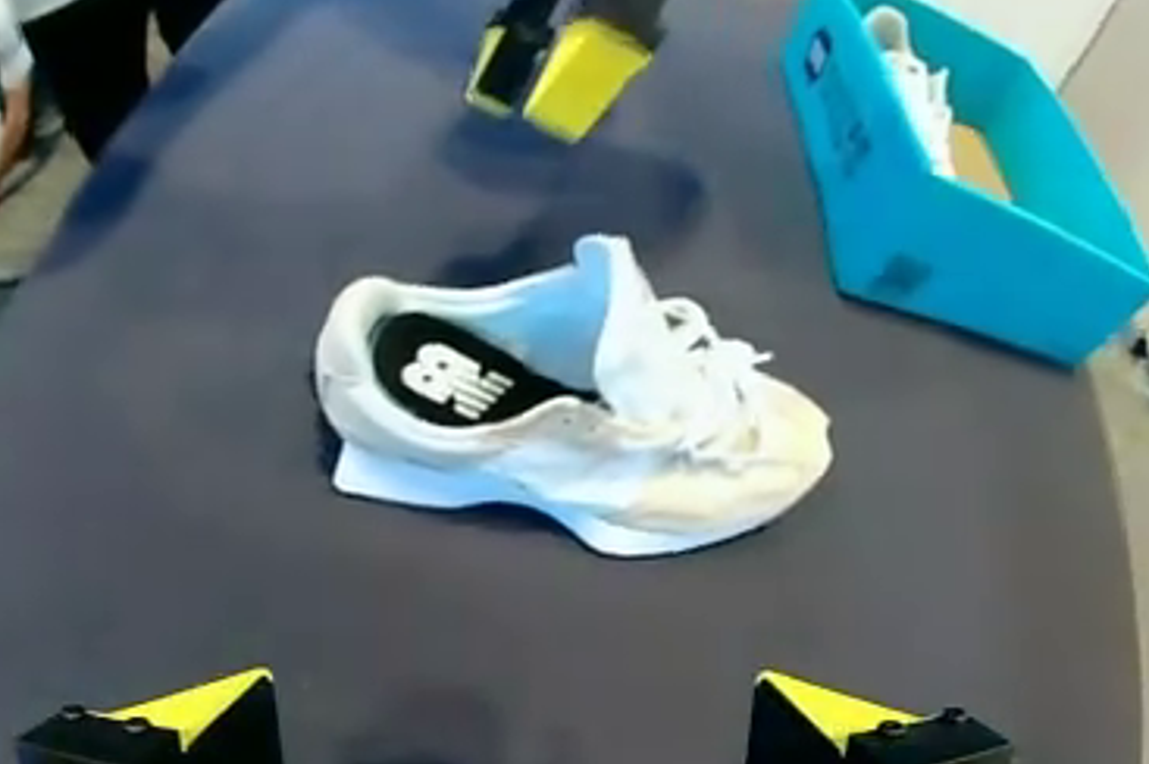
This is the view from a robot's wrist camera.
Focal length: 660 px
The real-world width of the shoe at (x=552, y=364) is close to 6.0 in.
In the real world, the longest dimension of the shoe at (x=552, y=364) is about 8.6 in.
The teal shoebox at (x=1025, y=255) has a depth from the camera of 14.8 in.
